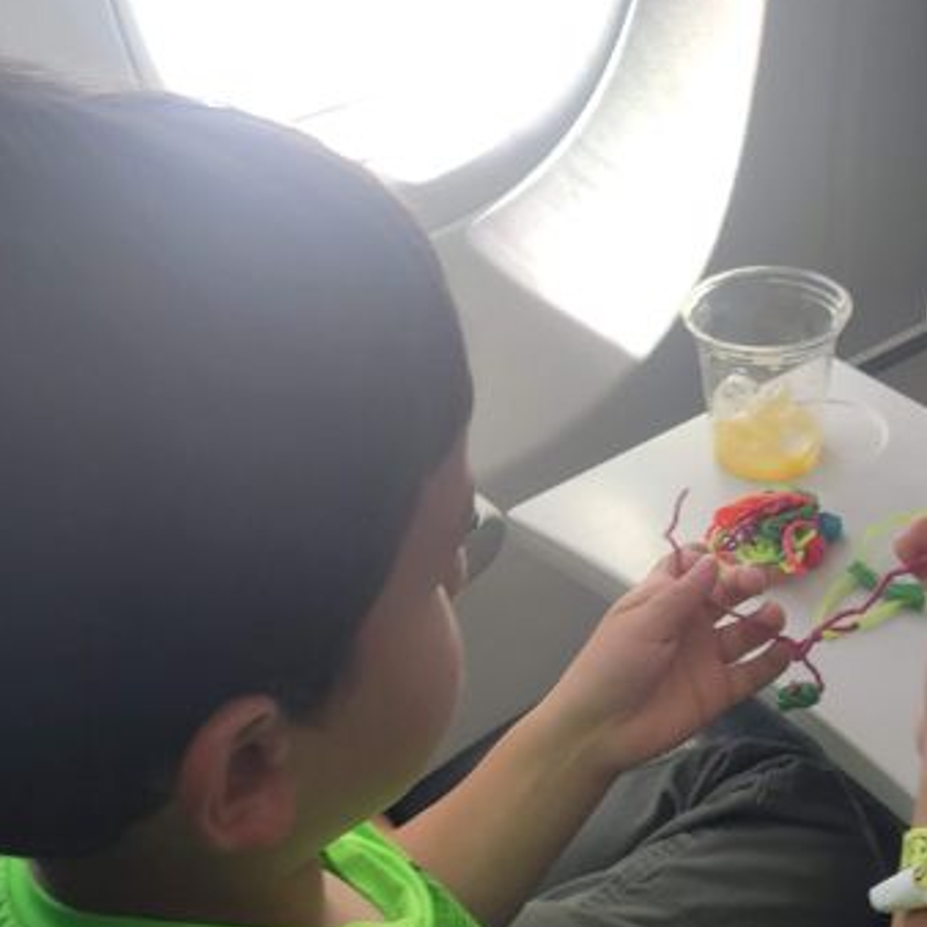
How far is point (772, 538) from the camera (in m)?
1.01
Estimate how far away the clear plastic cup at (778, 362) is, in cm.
112.1
